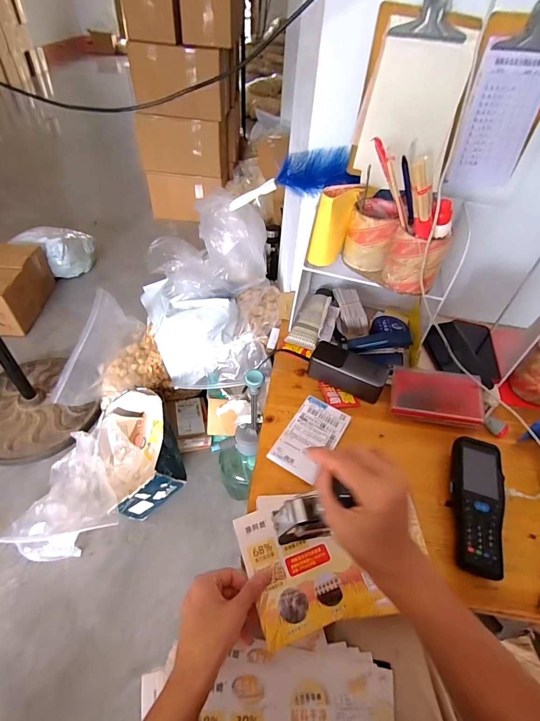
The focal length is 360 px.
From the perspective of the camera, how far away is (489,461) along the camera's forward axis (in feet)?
1.649

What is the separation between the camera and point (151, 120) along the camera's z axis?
5.227 ft

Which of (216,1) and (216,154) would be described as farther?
(216,154)

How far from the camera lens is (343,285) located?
766 mm

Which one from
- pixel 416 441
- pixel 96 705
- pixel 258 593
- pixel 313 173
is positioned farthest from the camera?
pixel 96 705

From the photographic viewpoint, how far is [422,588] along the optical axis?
0.978ft

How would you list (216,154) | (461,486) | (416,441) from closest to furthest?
(461,486)
(416,441)
(216,154)

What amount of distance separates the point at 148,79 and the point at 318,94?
137.6 cm

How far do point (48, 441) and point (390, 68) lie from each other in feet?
3.783

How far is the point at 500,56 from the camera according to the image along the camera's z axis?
1.684 feet

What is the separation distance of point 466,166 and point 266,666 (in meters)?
0.773

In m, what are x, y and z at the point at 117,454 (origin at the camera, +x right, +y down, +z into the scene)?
(-0.415, 0.257, 0.978)

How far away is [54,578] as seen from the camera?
0.837 metres

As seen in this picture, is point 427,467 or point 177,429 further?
point 177,429

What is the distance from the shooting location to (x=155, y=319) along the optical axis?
1.095m

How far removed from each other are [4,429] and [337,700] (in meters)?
1.052

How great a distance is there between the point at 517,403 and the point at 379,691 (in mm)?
479

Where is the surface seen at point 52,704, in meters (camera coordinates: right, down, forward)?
(-0.427, 0.676, 0.705)

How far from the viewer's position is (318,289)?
2.526 ft

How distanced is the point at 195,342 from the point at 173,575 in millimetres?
585

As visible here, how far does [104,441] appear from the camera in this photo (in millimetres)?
976

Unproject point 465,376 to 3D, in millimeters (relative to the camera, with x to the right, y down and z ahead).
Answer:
(315, 26, 576)

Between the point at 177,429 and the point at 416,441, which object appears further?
the point at 177,429
